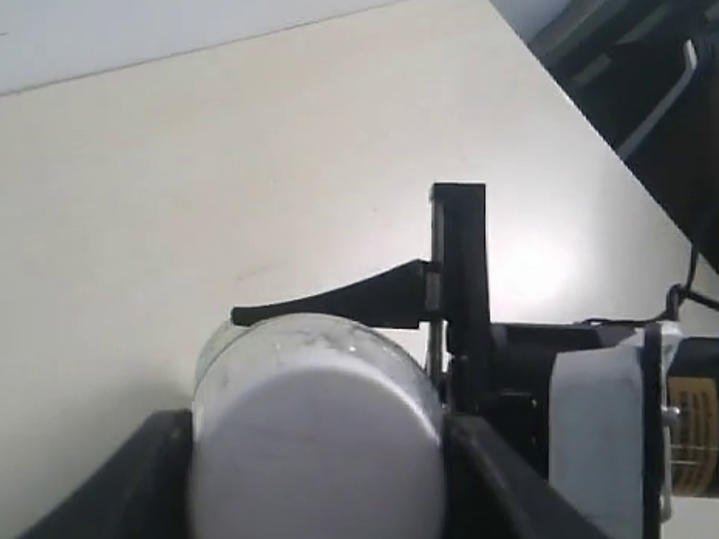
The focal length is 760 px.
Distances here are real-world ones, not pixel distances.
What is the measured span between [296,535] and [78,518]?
0.078ft

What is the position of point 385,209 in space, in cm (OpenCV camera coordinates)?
(1.8, -4.1, 52.1)

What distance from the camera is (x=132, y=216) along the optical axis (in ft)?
1.279

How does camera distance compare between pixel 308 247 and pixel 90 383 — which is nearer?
pixel 90 383

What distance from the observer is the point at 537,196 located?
2.134 feet

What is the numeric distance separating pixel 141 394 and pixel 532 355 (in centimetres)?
19.9

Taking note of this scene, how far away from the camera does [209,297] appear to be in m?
0.395

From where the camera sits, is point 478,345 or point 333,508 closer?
point 333,508

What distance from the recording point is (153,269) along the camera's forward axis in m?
0.383

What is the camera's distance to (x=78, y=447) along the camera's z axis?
316mm

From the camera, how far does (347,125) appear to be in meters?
0.543

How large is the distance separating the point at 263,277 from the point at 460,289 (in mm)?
214

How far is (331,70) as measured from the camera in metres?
0.567

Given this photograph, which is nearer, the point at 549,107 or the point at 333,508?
the point at 333,508

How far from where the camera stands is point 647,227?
0.743 m

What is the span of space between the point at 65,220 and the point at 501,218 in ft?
1.136

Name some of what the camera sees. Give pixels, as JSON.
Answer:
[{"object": "cap", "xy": [314, 496]}]

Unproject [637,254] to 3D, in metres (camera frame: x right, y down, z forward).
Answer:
(0.250, -0.014, 0.705)
